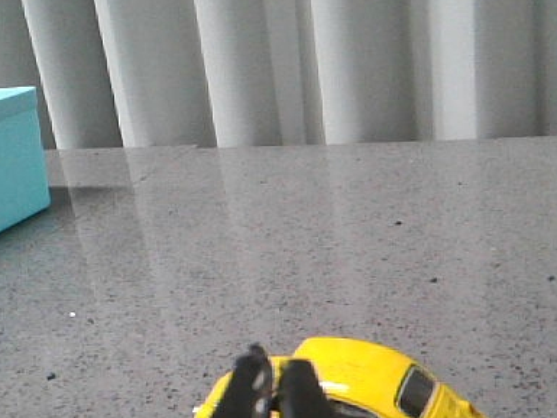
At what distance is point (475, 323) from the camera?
339 millimetres

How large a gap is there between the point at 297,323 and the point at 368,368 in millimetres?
120

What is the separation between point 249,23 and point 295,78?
0.229 feet

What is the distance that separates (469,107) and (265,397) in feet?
1.906

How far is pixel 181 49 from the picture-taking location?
74.4 cm

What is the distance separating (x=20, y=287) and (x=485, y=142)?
1.315 ft

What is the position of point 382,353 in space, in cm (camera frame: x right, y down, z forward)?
(3.7, 5.2, 25.3)

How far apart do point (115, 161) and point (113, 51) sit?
0.379 feet

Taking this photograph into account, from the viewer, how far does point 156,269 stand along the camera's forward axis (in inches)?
17.78

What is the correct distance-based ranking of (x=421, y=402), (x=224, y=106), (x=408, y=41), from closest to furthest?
(x=421, y=402), (x=408, y=41), (x=224, y=106)

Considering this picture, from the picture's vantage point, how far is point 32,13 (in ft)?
2.530

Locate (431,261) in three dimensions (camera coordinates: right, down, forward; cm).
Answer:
(8.9, 3.0, 41.1)

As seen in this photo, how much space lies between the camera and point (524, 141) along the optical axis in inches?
24.17

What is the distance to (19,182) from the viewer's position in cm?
57.1

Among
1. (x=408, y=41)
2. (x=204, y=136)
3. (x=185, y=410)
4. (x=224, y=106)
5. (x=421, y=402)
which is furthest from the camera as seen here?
(x=204, y=136)

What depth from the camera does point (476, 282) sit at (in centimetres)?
37.9

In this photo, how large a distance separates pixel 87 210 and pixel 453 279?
12.91 inches

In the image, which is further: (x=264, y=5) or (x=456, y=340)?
(x=264, y=5)

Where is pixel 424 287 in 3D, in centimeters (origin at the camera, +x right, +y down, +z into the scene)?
(7.9, 4.2, 38.2)

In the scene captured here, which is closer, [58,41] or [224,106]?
[224,106]

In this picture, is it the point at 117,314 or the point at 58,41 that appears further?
the point at 58,41

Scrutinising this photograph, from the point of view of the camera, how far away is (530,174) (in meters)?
0.530

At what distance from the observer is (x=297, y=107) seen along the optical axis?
2.355 ft
